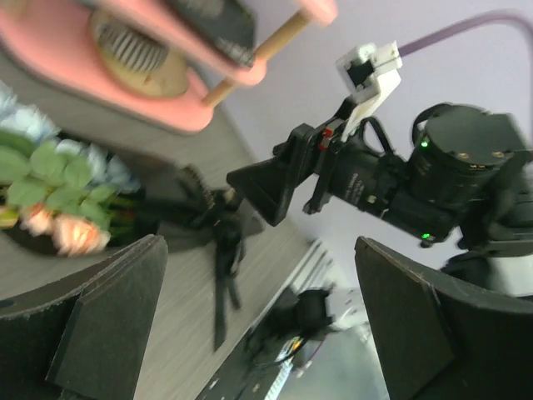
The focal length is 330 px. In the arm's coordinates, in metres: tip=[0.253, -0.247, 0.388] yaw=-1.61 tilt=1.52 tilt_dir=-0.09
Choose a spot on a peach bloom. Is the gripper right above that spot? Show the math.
Peach bloom: pixel (77, 237)
Where the gripper would land: (24, 357)
Offset right in the picture ≈ -0.003 m
Offset up in the picture ≈ 0.132 m
Picture right, in the arm's axes = (cos(yaw), sin(yaw)) = (cos(-1.61), sin(-1.61)) = (-0.039, -0.999)
Picture up, in the arm's axes = (-sin(yaw), cos(yaw)) = (0.999, -0.039)
Move = offset right · picture right + offset up · picture up = -0.003 · (-0.039, -0.999) + 0.132 · (0.999, -0.039) = (0.132, -0.002) m
Target = tip + move = (0.253, -0.247) + (0.132, -0.002) = (0.385, -0.249) m
Length of the move = √(0.132² + (-0.002)²) = 0.132 m
Lined up (within 0.02 m)? 0.132 ≥ 0.02, so no
